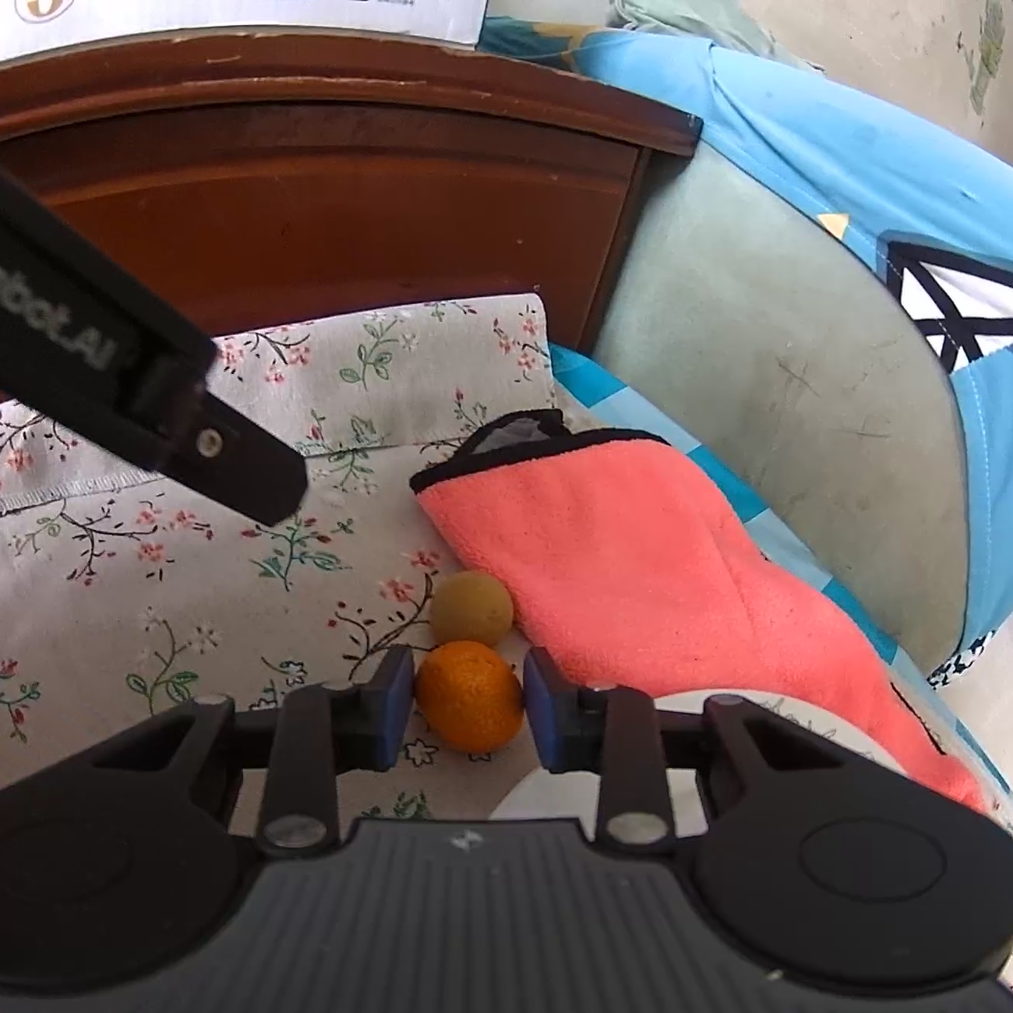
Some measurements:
<question>How wide is the orange fruit at (471, 698), so I know how far to open the claw? A rough figure will do.</question>
<answer>24 mm</answer>
<question>The orange fruit at (471, 698) from the towel at (630, 571), distance? A rough figure will do.</question>
<answer>88 mm</answer>
<question>Find which of the orange fruit at (471, 698) and the towel at (630, 571) lies farther from the camera.</question>
<answer>the towel</answer>
